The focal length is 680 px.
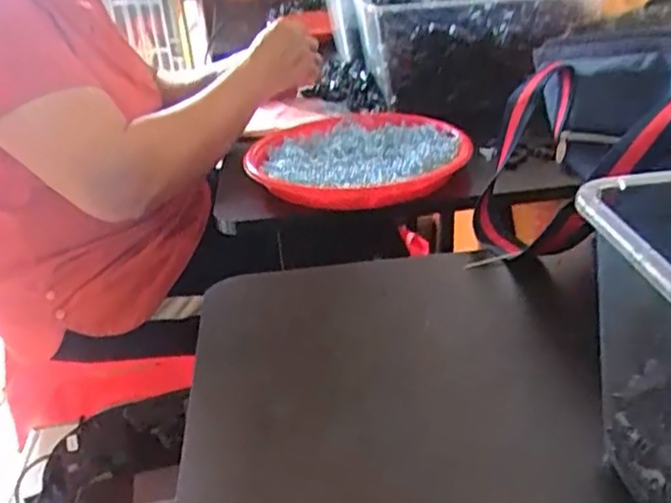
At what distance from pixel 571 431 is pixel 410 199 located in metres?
0.265

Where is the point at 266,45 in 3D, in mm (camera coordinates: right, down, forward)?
(-99, -294, 965)

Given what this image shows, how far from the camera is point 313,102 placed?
103.0 cm

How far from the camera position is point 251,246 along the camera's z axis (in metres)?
0.841

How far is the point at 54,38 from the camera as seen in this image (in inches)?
30.06

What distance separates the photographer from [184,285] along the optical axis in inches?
36.34

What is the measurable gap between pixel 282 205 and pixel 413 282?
191mm

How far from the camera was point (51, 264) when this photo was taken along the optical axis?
85.4 cm

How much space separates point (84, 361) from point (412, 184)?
0.602 metres

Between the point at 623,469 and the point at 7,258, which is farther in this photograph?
the point at 7,258

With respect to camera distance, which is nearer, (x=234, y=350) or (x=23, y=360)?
(x=234, y=350)

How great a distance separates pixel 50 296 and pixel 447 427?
571 millimetres

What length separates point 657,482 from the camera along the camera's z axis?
0.998ft

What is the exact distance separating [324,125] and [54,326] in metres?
0.450

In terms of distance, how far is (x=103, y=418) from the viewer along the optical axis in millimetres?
804

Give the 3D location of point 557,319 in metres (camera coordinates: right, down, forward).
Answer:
(0.174, 0.054, 0.533)

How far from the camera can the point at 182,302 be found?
936mm

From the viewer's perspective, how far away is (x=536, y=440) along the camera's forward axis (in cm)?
54.2

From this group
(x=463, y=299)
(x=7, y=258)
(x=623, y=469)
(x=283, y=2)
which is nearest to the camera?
(x=623, y=469)

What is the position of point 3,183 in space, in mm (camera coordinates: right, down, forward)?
(-387, -80, 789)

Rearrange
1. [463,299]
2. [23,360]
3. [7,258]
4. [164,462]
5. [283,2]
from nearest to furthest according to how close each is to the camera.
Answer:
[463,299] → [164,462] → [7,258] → [23,360] → [283,2]

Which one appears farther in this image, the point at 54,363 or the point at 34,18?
the point at 54,363

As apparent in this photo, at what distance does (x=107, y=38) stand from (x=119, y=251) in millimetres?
327
